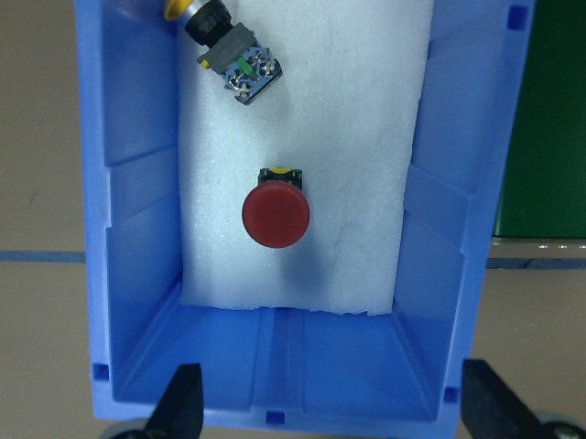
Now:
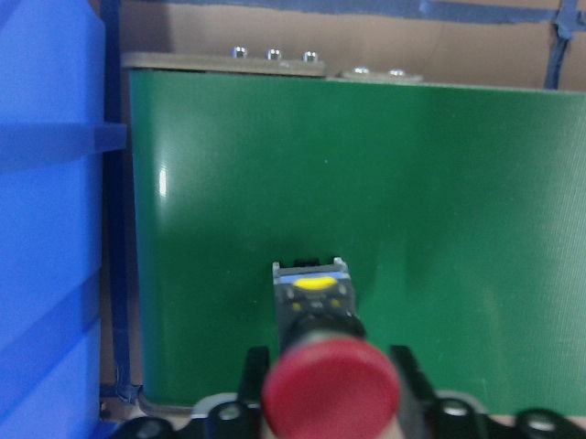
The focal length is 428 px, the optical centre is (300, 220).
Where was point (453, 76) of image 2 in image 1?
out of view
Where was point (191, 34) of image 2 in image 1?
out of view
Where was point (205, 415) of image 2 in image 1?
on the gripper
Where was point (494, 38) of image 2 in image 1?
out of view
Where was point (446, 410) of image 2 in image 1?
on the gripper
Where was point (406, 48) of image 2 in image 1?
out of view
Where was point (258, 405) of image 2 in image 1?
on the gripper
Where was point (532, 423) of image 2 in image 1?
on the gripper
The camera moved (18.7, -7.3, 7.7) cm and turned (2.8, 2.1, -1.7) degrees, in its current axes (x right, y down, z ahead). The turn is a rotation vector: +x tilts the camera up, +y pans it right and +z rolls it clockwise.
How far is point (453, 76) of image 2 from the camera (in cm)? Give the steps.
Match in image 1: out of view, so can't triangulate
Depth ≈ 23.6 cm
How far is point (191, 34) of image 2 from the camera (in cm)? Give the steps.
Match in image 1: out of view, so can't triangulate
Depth ≈ 22.6 cm
